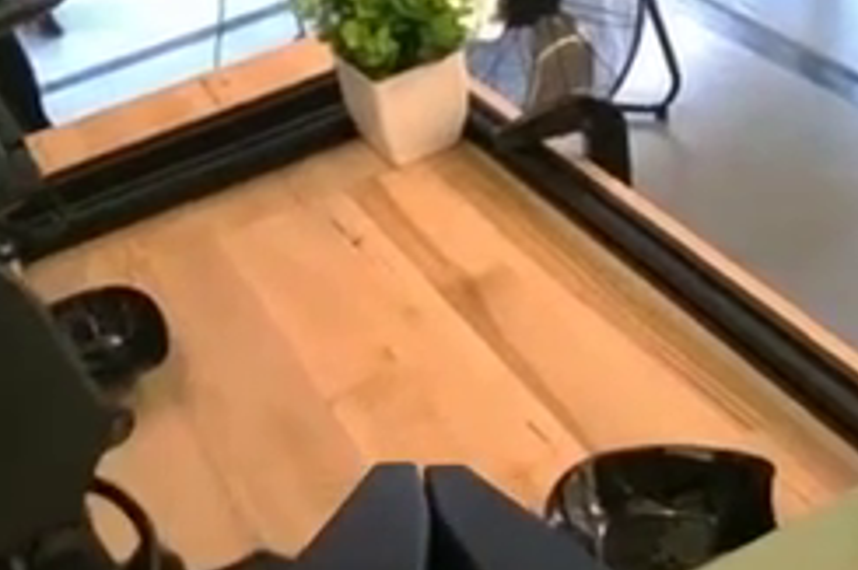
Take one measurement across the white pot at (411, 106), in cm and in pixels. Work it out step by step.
Actual size ≈ 7.5 cm
Edges: (351, 115), (466, 105)
Size in the image = sqrt((466 - 351)^2 + (115 - 105)^2) = 115 px
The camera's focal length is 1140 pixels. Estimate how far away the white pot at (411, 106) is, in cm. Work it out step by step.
Distance from the camera = focal length * actual size / size in the image = 1140 * 7.5 / 115 = 74.3 cm
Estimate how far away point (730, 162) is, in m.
2.263
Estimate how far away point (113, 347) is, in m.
0.618
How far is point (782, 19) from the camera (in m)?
2.693
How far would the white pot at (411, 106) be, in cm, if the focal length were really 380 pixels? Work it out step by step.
Distance from the camera = focal length * actual size / size in the image = 380 * 7.5 / 115 = 24.8 cm
